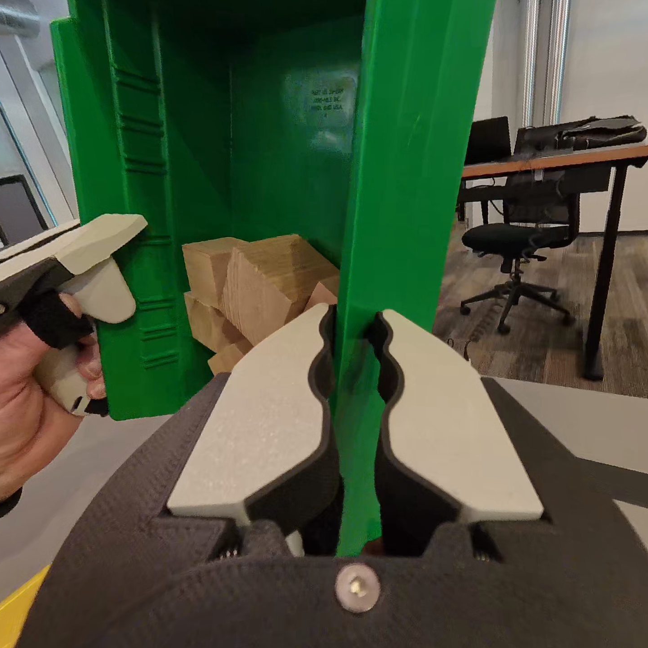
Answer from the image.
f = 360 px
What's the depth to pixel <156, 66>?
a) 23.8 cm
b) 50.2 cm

a)

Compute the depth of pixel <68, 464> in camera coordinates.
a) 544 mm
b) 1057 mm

a)

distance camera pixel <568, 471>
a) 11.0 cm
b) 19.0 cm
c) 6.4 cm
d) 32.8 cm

c)

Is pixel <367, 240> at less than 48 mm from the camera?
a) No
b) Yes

a)

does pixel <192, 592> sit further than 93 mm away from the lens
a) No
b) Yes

a)

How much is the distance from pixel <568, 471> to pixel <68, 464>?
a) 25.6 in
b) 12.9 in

a)

